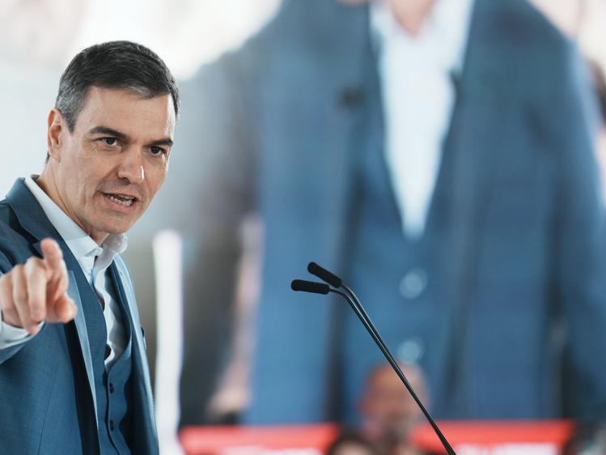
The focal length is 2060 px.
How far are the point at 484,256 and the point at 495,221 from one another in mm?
165

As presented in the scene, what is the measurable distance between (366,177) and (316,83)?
426 millimetres

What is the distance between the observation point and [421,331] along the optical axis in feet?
27.0

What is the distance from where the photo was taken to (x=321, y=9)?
821 centimetres

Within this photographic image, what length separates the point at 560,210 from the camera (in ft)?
28.5

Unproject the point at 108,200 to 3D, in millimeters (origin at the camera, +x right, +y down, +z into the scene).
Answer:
(-284, -40, 3016)

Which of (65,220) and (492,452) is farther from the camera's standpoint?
(492,452)

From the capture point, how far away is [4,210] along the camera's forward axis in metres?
2.97

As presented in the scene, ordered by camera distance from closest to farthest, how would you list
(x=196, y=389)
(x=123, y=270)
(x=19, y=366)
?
(x=19, y=366), (x=123, y=270), (x=196, y=389)

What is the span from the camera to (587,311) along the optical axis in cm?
870

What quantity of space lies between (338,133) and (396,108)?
289mm

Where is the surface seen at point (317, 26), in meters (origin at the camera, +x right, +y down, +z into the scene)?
(0.06, -0.80, 8.19)

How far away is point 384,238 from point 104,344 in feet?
17.2

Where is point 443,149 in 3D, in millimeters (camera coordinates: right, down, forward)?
(574, -318, 8437)

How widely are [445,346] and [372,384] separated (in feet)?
1.38

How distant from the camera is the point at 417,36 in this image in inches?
333

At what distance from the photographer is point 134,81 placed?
3002 mm

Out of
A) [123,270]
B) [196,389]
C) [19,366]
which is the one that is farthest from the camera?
[196,389]

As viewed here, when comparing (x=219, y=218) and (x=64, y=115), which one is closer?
(x=64, y=115)

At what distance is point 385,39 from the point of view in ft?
27.4

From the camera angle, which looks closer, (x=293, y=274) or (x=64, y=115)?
(x=64, y=115)

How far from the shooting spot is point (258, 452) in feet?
25.7

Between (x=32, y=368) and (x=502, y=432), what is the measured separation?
585 centimetres
